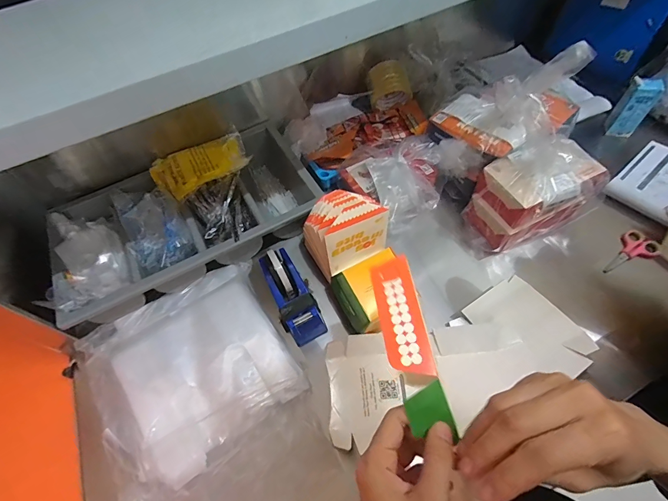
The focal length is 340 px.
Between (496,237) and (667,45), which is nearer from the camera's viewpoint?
(496,237)

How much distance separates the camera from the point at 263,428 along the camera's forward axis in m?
0.469

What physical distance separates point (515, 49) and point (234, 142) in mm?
819

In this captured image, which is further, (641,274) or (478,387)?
(641,274)

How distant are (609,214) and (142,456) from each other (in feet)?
3.092

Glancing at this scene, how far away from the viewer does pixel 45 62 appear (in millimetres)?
579

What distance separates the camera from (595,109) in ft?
2.880

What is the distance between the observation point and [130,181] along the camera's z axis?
721 mm

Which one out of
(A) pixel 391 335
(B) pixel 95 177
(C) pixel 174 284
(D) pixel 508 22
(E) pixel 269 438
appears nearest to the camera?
(A) pixel 391 335

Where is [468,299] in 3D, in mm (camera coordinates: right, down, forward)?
(488, 176, 1250)

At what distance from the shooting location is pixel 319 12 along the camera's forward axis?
65.7cm

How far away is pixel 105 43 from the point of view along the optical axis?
61.5 cm

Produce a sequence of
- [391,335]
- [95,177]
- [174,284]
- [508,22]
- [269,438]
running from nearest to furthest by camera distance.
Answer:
[391,335] → [269,438] → [174,284] → [95,177] → [508,22]

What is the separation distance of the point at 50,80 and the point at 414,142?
2.164 feet

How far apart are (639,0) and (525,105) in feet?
1.859

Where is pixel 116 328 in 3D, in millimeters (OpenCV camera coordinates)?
(-402, 145, 639)

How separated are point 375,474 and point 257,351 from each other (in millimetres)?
366

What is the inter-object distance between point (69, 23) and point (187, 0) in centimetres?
20.0

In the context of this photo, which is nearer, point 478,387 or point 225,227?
point 478,387

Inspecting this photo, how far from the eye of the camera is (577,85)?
88.2 cm

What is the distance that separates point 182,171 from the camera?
689 mm

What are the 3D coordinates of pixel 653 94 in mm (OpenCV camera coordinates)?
(664, -324, 716)

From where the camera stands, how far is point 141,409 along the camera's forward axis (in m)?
0.527
